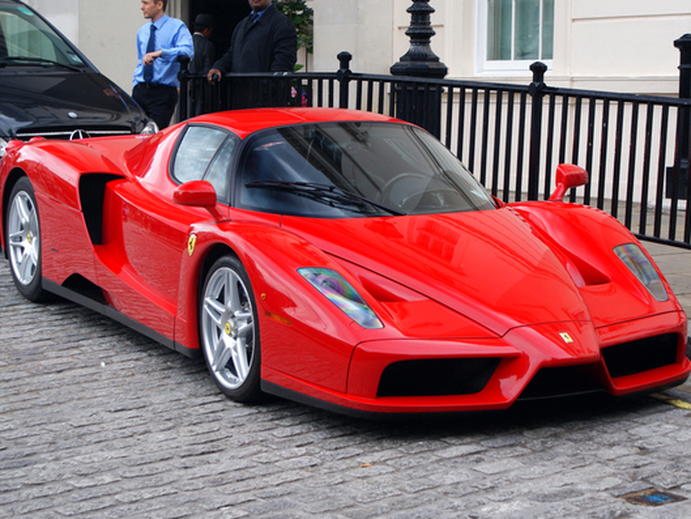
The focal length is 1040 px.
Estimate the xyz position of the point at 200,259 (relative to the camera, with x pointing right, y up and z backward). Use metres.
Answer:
(-0.67, 0.00, -4.87)

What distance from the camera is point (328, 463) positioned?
3.91m

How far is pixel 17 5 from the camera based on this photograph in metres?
10.1

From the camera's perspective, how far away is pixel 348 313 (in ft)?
13.5

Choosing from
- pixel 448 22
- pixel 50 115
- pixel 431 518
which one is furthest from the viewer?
pixel 448 22

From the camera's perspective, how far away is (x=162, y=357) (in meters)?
5.47

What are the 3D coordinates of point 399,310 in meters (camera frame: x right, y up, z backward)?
(0.21, -0.20, -4.15)

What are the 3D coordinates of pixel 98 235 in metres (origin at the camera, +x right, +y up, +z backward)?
(-1.39, 0.13, -5.91)

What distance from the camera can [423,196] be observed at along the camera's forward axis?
16.5ft

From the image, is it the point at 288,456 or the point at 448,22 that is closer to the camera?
the point at 288,456

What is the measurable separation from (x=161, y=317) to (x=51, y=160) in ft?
5.62

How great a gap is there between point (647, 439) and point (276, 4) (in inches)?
512

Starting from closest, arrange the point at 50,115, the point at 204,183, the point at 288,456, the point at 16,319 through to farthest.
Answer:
the point at 288,456
the point at 204,183
the point at 16,319
the point at 50,115

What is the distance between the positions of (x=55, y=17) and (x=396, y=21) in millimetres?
6845

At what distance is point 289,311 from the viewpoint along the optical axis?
423cm

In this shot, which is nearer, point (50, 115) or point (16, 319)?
point (16, 319)

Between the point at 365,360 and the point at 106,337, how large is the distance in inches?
92.1

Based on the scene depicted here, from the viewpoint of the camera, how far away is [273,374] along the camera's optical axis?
4.36 metres

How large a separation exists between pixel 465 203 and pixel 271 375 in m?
1.40

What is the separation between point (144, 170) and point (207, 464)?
235 cm

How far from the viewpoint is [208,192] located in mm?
4843

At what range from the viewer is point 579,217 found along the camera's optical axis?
5.23m

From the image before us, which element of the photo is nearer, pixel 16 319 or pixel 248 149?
pixel 248 149
